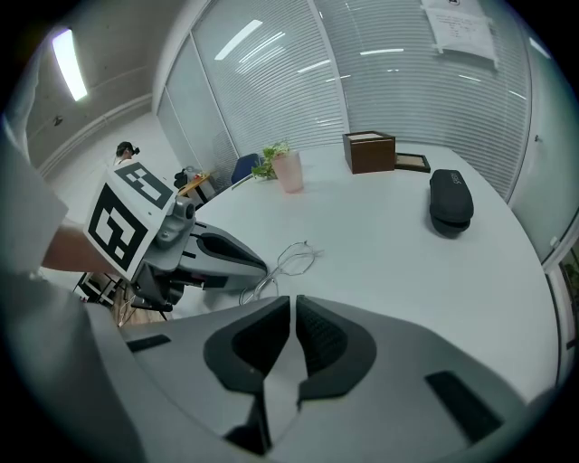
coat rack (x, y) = coat rack not visible
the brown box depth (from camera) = 12.3 inches
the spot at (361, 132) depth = 16.7 inches
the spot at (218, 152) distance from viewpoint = 55.5 inches
